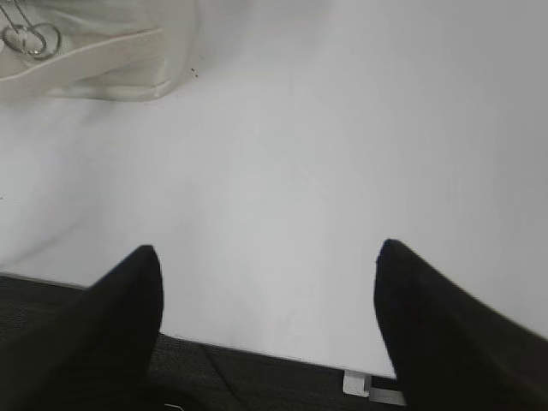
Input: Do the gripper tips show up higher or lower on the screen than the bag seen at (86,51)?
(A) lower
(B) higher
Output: (A) lower
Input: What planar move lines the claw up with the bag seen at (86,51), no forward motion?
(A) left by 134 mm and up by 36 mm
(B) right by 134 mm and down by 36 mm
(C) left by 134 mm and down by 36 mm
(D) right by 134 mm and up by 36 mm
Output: (A) left by 134 mm and up by 36 mm
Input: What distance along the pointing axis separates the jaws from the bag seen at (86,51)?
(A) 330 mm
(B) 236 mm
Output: (B) 236 mm
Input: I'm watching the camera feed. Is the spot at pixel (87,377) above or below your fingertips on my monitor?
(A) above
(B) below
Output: (B) below
